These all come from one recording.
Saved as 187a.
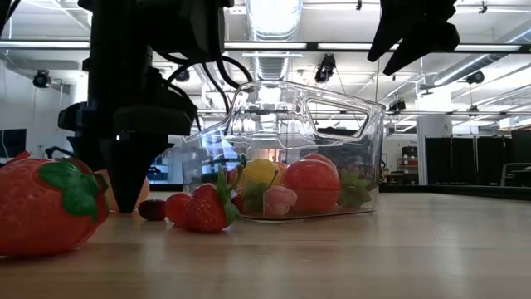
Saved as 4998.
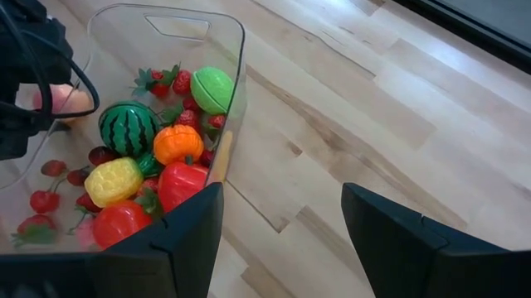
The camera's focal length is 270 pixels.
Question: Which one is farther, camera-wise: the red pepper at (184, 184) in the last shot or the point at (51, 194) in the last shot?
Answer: the point at (51, 194) in the last shot

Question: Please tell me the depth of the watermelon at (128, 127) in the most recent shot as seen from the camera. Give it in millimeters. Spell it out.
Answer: two hundred eighty-two millimetres

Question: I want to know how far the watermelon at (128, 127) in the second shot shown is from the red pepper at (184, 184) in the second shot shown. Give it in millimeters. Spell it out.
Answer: ninety millimetres

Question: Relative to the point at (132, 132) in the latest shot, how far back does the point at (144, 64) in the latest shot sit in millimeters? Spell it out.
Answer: one hundred three millimetres

